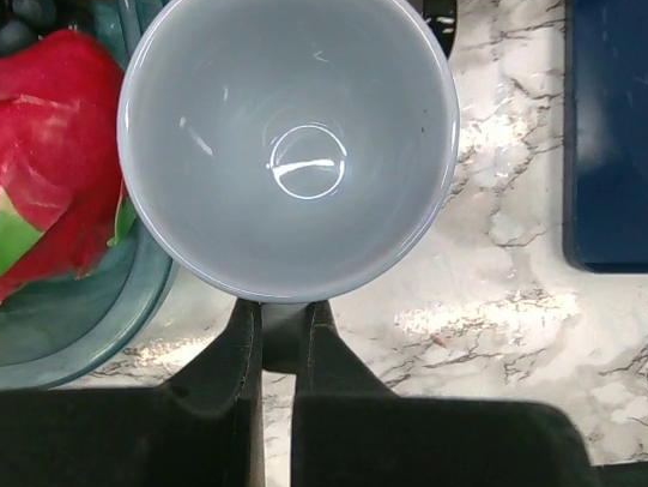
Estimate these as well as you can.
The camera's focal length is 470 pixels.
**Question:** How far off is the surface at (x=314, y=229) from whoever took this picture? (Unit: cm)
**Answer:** Looks like 14.1 cm.

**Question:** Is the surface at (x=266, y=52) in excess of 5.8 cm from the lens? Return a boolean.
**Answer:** true

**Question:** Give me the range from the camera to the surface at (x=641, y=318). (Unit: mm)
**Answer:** It's 298 mm away.

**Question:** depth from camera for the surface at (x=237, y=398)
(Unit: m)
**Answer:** Depth: 0.070 m.

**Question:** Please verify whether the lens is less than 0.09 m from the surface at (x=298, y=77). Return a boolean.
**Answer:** false

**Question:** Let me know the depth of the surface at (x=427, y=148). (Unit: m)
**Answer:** The camera is 0.120 m from the surface at (x=427, y=148).

